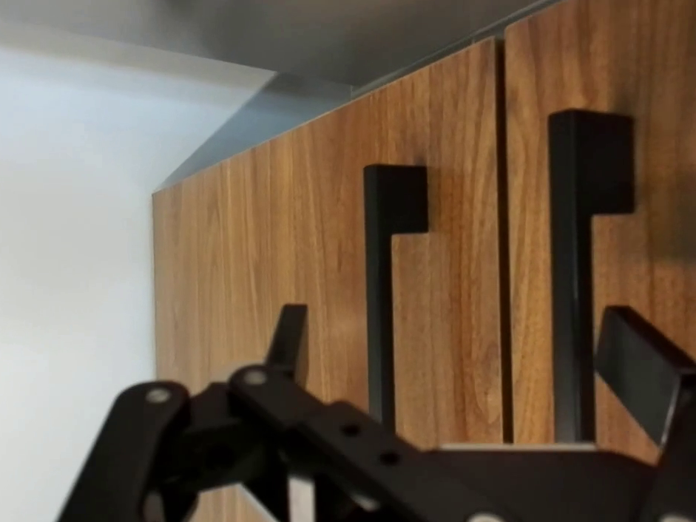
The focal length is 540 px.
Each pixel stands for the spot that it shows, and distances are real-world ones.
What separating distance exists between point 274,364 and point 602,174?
0.131 meters

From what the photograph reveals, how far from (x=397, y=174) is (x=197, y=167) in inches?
23.08

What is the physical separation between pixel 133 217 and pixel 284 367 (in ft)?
2.270

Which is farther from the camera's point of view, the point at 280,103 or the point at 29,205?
the point at 280,103

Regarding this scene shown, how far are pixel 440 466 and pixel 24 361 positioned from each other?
74.1 centimetres

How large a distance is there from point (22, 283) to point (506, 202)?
0.651 meters

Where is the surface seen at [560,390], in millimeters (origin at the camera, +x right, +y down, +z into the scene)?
(71, 44, 182)

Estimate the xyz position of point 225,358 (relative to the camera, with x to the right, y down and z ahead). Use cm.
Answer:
(-12.1, 9.7, 53.6)

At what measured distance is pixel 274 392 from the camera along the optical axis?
4.33 inches

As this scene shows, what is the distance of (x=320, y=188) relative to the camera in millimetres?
378

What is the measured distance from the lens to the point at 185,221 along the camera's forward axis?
2.078ft

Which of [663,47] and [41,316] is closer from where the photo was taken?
[663,47]

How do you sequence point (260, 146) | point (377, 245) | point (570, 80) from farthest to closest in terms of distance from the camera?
point (260, 146) > point (377, 245) > point (570, 80)

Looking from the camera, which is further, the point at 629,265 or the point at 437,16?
the point at 437,16

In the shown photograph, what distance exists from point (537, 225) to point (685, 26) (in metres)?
0.086

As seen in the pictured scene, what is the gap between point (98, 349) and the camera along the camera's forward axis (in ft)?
2.383

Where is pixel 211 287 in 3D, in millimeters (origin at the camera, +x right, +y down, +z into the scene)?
(-141, 28, 562)

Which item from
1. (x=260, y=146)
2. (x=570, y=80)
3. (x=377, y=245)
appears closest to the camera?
(x=570, y=80)

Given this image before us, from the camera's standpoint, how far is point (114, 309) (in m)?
0.736

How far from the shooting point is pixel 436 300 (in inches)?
11.14

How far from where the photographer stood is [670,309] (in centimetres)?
18.5

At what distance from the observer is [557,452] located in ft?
0.313

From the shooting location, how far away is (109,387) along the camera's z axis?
2.405 feet
